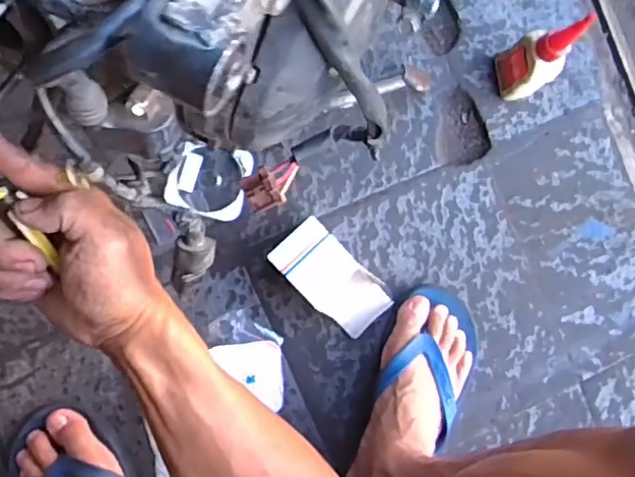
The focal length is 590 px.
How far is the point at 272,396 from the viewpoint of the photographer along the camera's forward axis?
65.3cm

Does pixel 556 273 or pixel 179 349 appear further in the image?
pixel 556 273

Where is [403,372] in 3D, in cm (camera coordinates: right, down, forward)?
(9.0, 13.8, 60.5)

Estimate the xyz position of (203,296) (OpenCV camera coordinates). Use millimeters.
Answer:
(-119, 62, 659)

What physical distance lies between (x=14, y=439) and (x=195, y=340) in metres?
0.367

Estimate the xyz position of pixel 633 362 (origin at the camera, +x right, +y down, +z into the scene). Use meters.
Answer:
(0.375, 0.148, 0.658)

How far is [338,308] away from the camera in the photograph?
24.96 inches

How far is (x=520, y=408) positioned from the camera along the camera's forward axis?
664 millimetres

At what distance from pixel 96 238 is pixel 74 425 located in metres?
0.351

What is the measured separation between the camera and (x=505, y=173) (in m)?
0.654

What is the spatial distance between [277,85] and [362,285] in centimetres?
36.5

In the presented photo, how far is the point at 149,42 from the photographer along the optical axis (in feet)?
0.665

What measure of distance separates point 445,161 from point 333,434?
1.088 ft

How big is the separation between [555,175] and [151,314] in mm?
481

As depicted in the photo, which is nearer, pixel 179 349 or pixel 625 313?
pixel 179 349

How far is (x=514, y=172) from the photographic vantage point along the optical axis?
0.656 meters

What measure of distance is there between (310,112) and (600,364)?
1.657ft

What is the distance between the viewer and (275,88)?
314 mm

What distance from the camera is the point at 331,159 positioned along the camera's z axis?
65.6 centimetres

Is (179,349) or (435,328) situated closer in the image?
(179,349)

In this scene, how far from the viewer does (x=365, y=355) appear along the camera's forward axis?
0.658 meters
